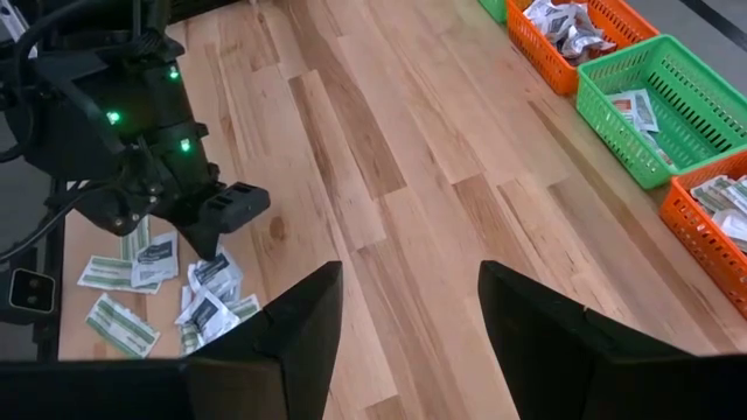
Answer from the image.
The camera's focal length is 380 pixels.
Prompt: Ignore everything else; how wide is the white packet at (156, 261)? Reply in plain English.
Response: The true width of the white packet at (156, 261) is 4.4 cm.

Prompt: Camera-to-green basket at (698, 105) range? Reply in plain English.
Response: From the viewpoint of this photo, the green basket at (698, 105) is 39.4 cm away.

Prompt: Give me the depth of the orange basket at (615, 18). Reply in plain English.
Response: The image puts the orange basket at (615, 18) at a depth of 44.9 cm.

